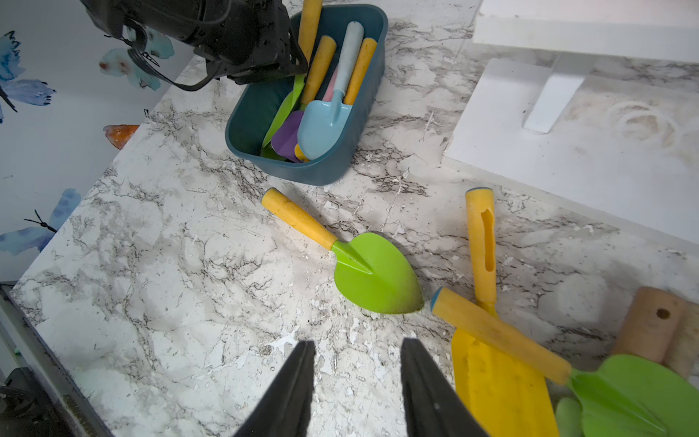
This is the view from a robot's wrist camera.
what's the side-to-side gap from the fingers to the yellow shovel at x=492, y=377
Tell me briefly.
That's 11.9 cm to the right.
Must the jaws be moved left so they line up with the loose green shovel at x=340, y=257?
Yes
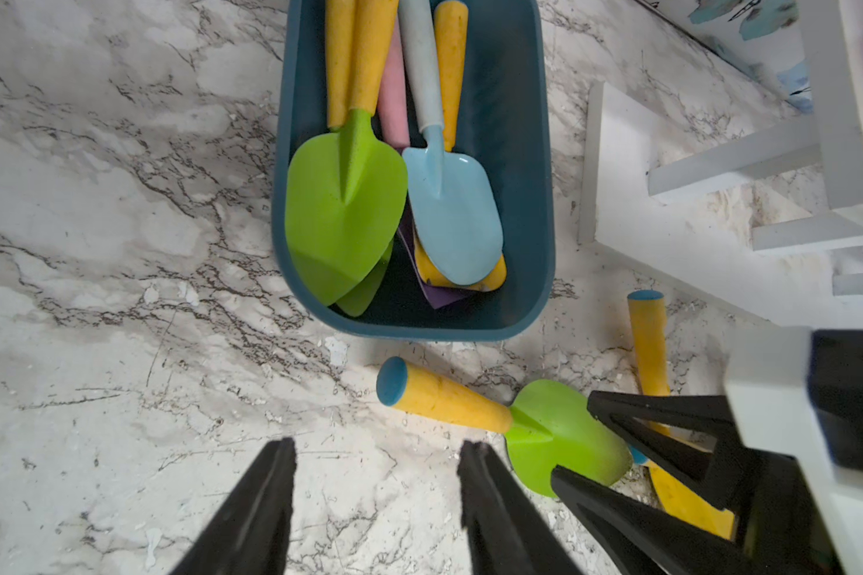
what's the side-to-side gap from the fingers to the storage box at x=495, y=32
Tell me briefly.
That's 9.0 cm to the right.
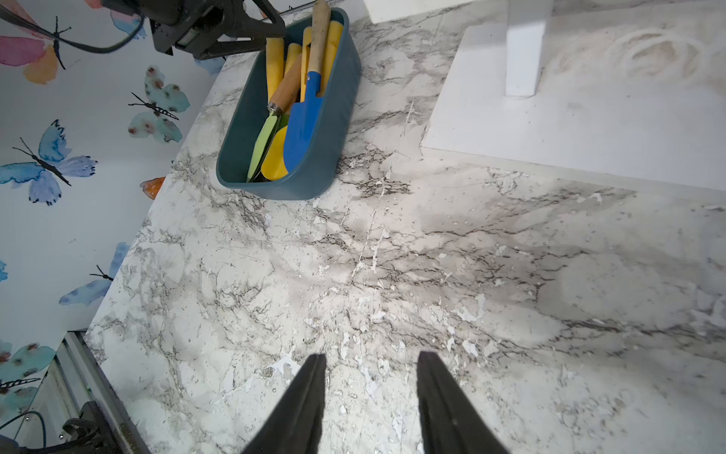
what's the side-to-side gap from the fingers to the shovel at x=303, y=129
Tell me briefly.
That's 7.4 cm to the left.
